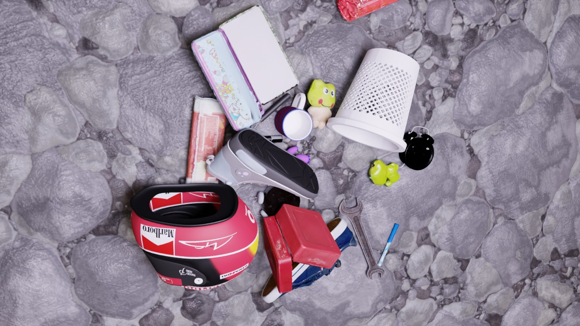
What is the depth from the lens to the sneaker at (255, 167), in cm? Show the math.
Edge pixels: (225, 144), (312, 199)
Real span across the view ≈ 24.0 cm
Apparent span = √((312 − 225)² + (199 − 144)²) = 103 px
Focal length ≈ 420 px
Depth = focal length × real span / apparent span = 420 × 24.0 / 103 = 97.9 cm
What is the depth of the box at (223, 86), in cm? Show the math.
Edge pixels: (204, 35), (251, 125)
Real span across the view ≈ 22.5 cm
Apparent span = √((251 − 204)² + (125 − 35)²) = 102 px
Depth = focal length × real span / apparent span = 420 × 22.5 / 102 = 92.6 cm
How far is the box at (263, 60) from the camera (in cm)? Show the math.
Edge pixels: (237, 14), (282, 93)
Real span across the view ≈ 21.0 cm
Apparent span = √((282 − 237)² + (93 − 14)²) = 91 px
Depth = focal length × real span / apparent span = 420 × 21.0 / 91 = 96.9 cm
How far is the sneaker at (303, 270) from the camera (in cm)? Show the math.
Edge pixels: (267, 303), (349, 228)
Real span across the view ≈ 29.2 cm
Apparent span = √((349 − 267)² + (303 − 228)²) = 111 px
Depth = focal length × real span / apparent span = 420 × 29.2 / 111 = 110.5 cm
